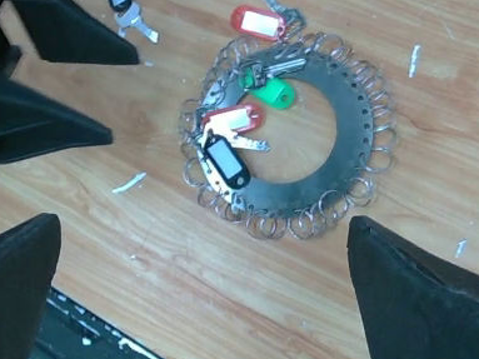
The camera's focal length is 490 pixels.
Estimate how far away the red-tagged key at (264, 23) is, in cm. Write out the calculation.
Real span: about 4.8 cm
Edge pixels: (231, 15), (285, 29)
Span in pixels = sqrt((285 - 231)^2 + (29 - 15)^2) = 56 px
Distance from the camera = focal length * real span / span in pixels = 490 * 4.8 / 56 = 42.0 cm
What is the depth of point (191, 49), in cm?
42.3
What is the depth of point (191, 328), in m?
0.384
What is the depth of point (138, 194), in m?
0.414
